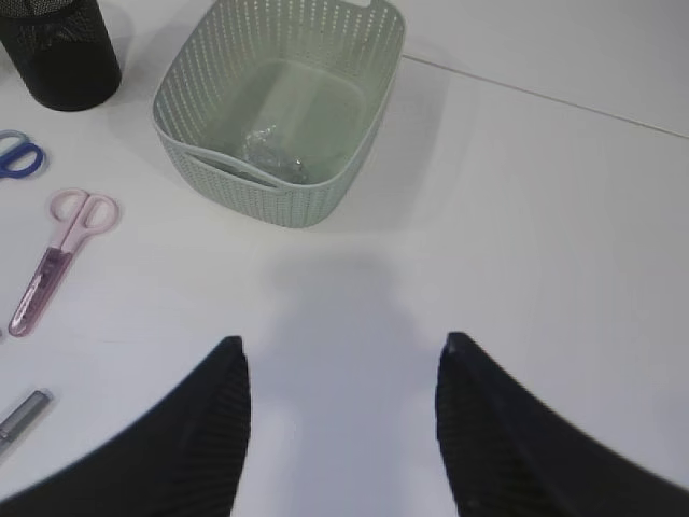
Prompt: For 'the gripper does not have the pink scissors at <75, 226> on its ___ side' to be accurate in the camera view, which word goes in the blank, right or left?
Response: right

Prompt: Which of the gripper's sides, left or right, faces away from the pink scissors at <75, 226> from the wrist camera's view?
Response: right

